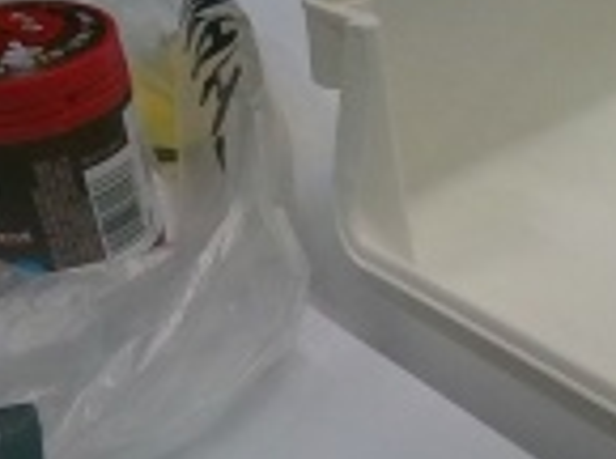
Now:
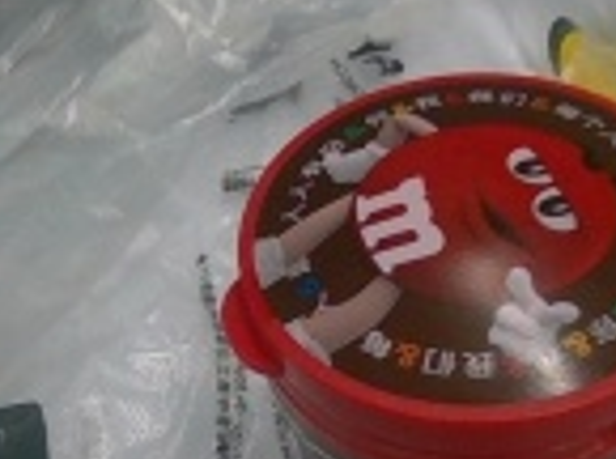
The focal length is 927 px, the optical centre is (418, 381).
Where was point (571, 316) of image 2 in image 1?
[39, 51]
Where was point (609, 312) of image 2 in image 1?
[58, 48]
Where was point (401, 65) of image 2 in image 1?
out of view
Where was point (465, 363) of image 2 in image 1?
out of view
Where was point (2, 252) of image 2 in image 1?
out of view
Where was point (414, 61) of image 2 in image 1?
hidden
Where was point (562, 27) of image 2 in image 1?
hidden
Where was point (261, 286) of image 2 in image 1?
out of view
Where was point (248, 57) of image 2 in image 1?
out of view
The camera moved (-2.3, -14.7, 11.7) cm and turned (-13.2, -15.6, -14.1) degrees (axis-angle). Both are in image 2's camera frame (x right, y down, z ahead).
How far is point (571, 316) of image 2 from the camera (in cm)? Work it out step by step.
In image 1: (39, 51)
Lens distortion: small
With the camera's turn undone = (39, 51) rotated by (13.2, 15.6, 14.1) degrees = (402, -245)
Shift in y = -245 - 316 = -561 px
Pixels from centre = -245 - 381 = -626 px
Depth = (focal length * move down - pixels from centre * move ahead) / shift = (927 * (-14.7) - (-626) * 11.7) / (-561) = (-13626.9 - (-7324.2)) / (-561) = -6302.7 / (-561) = 11.2 cm
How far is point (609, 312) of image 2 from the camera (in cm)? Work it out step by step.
In image 1: (58, 48)
Lens distortion: small
With the camera's turn undone = (58, 48) rotated by (13.2, 15.6, 14.1) degrees = (422, -246)
Shift in y = -246 - 312 = -558 px
Pixels from centre = -246 - 381 = -627 px
Depth = (focal length * move down - pixels from centre * move ahead) / shift = (927 * (-14.7) - (-627) * 11.7) / (-558) = (-13626.9 - (-7335.9)) / (-558) = -6291 / (-558) = 11.3 cm
